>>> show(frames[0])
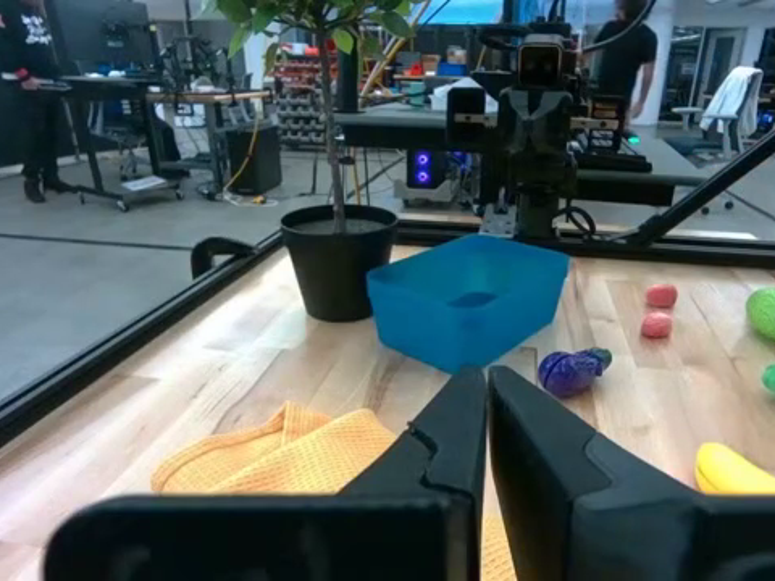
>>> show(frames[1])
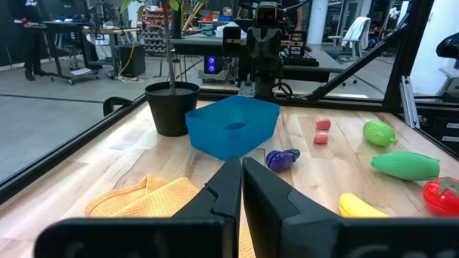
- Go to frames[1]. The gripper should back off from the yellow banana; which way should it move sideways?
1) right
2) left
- 2
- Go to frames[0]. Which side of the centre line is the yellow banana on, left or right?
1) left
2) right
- 2
